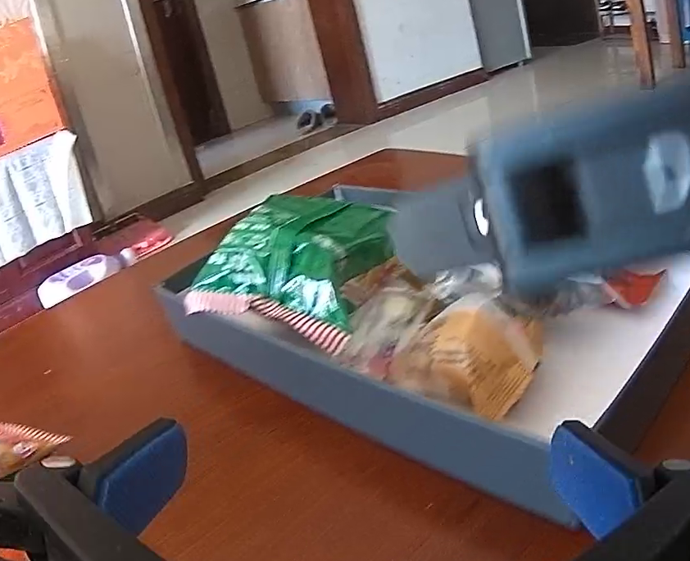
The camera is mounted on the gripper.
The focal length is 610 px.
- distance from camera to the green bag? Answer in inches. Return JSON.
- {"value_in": 12.5}
